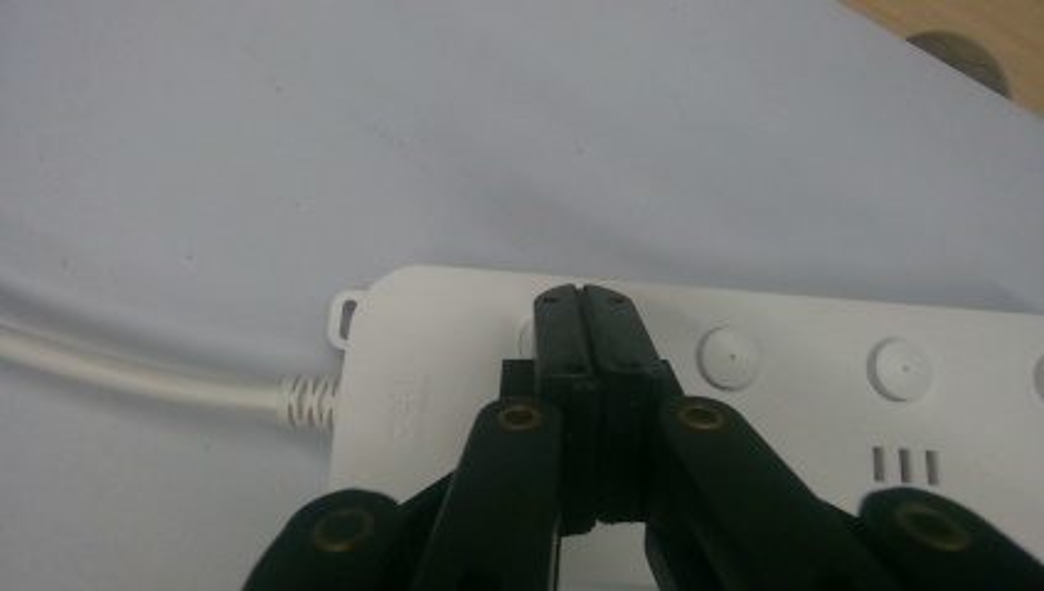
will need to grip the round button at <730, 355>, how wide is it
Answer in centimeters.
1.5

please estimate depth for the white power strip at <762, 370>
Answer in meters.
0.128

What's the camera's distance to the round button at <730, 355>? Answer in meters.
0.128

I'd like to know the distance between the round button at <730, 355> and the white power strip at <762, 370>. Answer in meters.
0.009

